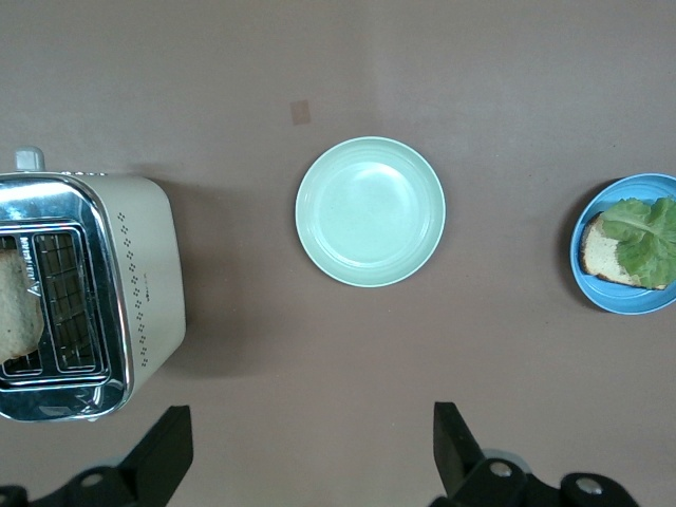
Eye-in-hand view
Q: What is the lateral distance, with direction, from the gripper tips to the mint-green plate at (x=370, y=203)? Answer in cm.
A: Something like 4.9 centimeters right.
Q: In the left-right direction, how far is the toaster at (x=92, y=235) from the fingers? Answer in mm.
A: Just about 222 millimeters left.
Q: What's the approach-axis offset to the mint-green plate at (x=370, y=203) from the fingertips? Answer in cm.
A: 40.3 centimeters in the pointing direction.
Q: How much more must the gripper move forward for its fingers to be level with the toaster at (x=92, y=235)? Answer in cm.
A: I'd say 22.1 centimeters.
